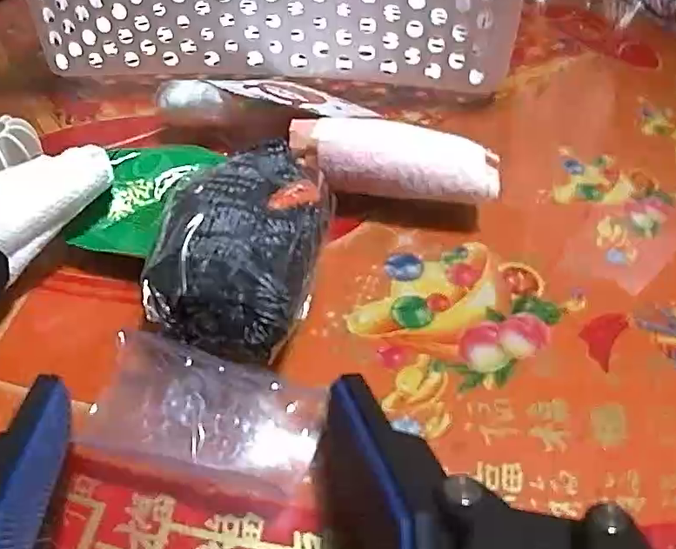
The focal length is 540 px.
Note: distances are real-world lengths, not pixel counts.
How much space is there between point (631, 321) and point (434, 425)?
89 millimetres

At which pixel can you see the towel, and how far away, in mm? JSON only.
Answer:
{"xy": [5, 206], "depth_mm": 146}

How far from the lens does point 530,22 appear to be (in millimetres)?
419

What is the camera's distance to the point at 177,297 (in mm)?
125

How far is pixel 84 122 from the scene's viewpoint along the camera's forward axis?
0.818 feet

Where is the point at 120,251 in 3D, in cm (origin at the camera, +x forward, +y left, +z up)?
(16.4, 7.0, 0.7)

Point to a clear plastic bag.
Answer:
(205, 398)

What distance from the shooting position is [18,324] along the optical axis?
152 mm

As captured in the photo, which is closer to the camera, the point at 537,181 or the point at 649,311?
the point at 649,311

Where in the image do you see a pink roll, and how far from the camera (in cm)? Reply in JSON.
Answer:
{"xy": [405, 167], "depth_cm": 18.6}

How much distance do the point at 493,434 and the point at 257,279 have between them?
0.078m

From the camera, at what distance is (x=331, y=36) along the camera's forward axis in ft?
0.804

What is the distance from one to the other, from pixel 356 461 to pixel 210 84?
0.580ft

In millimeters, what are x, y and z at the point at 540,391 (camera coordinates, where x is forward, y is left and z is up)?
(150, -62, -34)

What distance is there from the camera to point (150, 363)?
0.414 feet

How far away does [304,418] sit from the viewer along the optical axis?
0.124 metres

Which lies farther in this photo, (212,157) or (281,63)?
(281,63)

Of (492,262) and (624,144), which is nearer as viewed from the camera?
(492,262)

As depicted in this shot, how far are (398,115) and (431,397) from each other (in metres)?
0.163

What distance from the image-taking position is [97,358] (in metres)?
0.146
